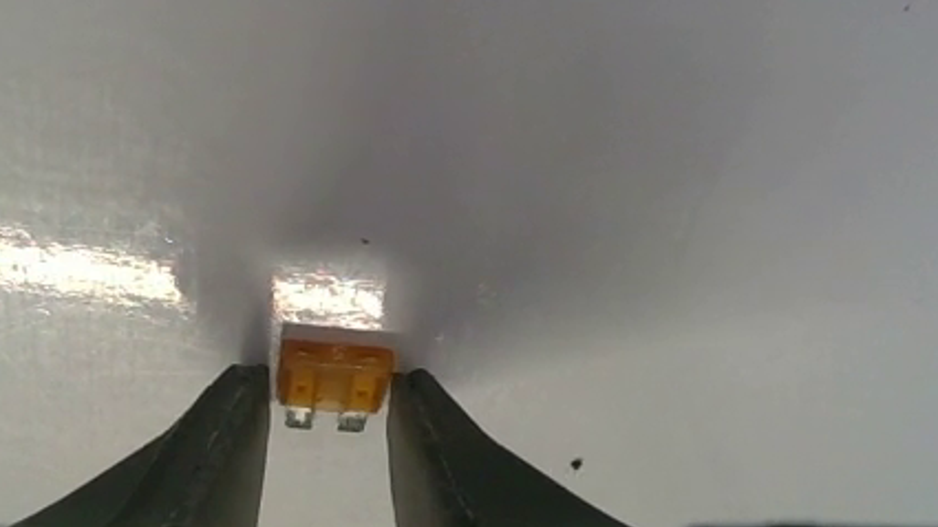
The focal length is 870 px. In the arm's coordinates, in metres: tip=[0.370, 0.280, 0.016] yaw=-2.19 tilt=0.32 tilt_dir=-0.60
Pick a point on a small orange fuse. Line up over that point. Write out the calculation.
Small orange fuse: at (325, 375)
Spot straight below the gripper: (311, 386)
Offset right in the picture ≈ 0.003 m
Offset up in the picture ≈ 0.003 m
Picture right, in the arm's axes = (cos(yaw), sin(yaw)) = (cos(-2.19), sin(-2.19)) = (-0.580, -0.814)
Picture up, in the arm's axes = (-sin(yaw), cos(yaw)) = (0.814, -0.580)
Move = offset right × picture right + offset up × picture up = 0.003 × (-0.580, -0.814) + 0.003 × (0.814, -0.580) = (0.001, -0.004) m
Target = tip + move = (0.370, 0.280) + (0.001, -0.004) = (0.371, 0.276) m
Length of the move = √(0.001² + (-0.004)²) = 0.004 m
Already lined up (within 0.02 m)? 0.004 < 0.02, so yes
